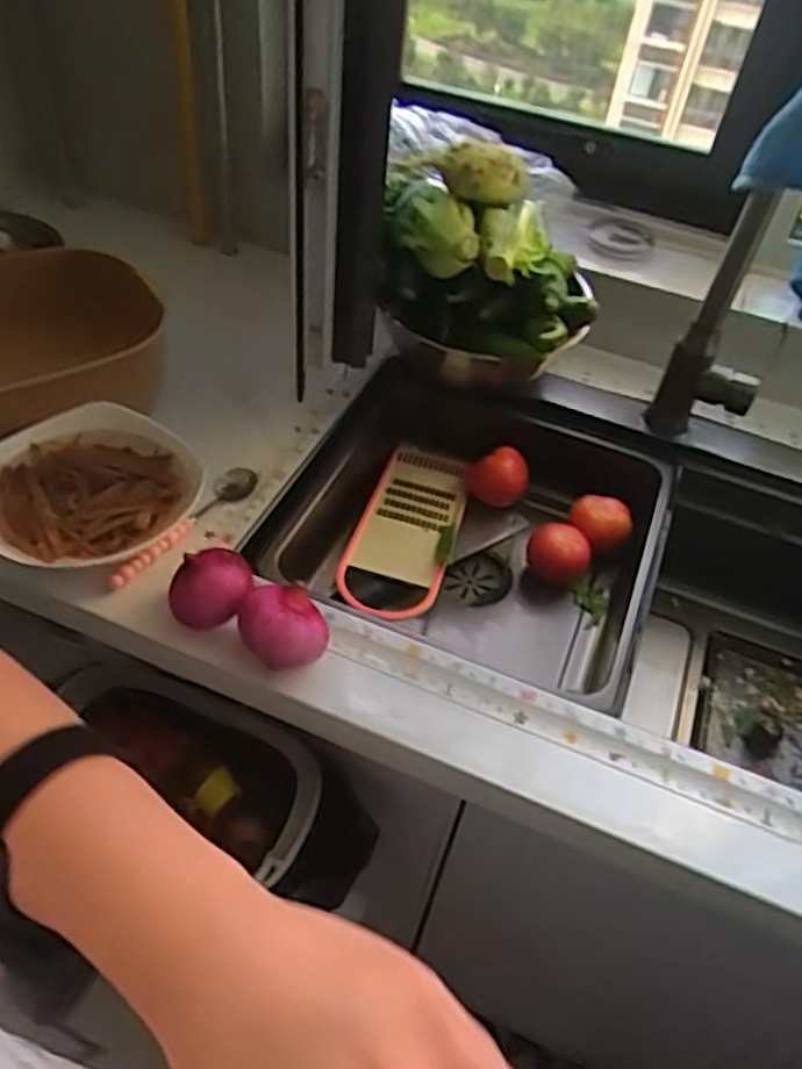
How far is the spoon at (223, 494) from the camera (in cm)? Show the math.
Edge pixels: (107, 582), (256, 473)
True size across the view ≈ 16.6 cm
Apparent size = √((256 - 107)² + (582 - 473)²) = 185 px
Focal length ≈ 790 px
Distance from the camera = focal length × true size / apparent size = 790 × 16.6 / 185 = 70.9 cm
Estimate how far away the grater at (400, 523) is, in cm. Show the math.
Edge pixels: (429, 451), (375, 618)
True size across the view ≈ 19.3 cm
Apparent size = √((429 - 375)² + (618 - 451)²) = 176 px
Distance from the camera = focal length × true size / apparent size = 790 × 19.3 / 176 = 86.6 cm
